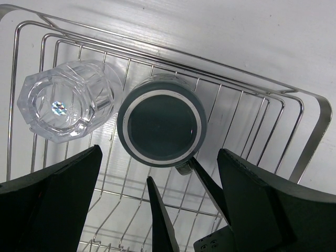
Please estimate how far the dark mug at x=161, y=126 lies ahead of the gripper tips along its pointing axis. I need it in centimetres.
3.7

